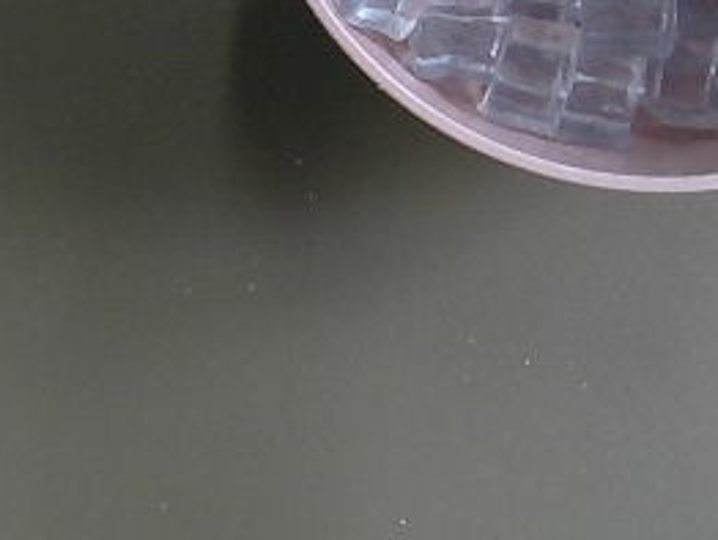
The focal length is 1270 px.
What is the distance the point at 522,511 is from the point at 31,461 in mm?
155

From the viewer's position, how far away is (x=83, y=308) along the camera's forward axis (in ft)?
1.312

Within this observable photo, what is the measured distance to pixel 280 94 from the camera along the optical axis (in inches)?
15.70

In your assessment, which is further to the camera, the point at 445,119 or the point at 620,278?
the point at 620,278

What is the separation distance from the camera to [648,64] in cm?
34.0

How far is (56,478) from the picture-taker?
400 mm

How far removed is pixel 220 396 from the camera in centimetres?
39.8

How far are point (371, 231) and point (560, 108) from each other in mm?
79

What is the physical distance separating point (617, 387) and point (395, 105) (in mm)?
111

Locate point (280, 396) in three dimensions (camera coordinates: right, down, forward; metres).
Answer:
(-0.025, 0.039, 0.398)

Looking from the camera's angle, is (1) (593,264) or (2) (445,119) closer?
(2) (445,119)

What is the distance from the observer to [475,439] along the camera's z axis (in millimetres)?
396

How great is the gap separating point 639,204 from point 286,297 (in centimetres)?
11.3

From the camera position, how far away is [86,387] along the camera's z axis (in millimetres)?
400

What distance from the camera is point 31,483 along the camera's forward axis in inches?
15.75

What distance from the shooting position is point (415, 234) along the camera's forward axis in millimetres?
397

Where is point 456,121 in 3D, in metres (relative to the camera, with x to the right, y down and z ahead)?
(0.023, -0.036, 0.305)

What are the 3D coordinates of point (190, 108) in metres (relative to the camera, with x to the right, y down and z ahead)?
(-0.054, -0.052, 0.400)

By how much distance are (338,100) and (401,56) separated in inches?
2.32

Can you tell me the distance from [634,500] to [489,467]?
4.5 centimetres
